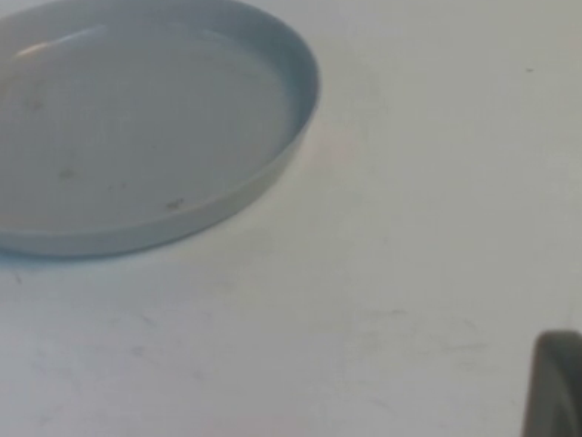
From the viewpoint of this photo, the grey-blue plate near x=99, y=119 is 41.6cm away.
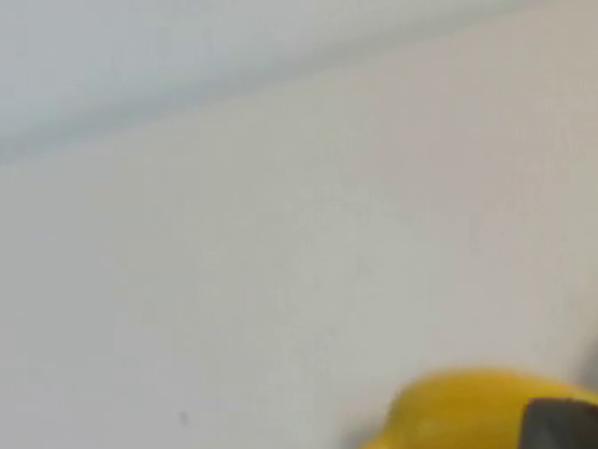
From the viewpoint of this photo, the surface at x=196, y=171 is 70.6cm away.
